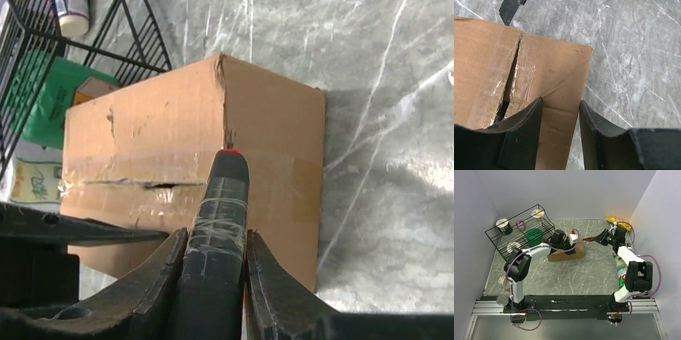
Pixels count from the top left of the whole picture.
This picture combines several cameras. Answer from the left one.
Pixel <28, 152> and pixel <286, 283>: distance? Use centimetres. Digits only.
59.5
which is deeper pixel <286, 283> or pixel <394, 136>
pixel <394, 136>
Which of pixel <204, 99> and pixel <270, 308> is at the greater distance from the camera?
pixel <204, 99>
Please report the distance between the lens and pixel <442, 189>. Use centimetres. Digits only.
24.3
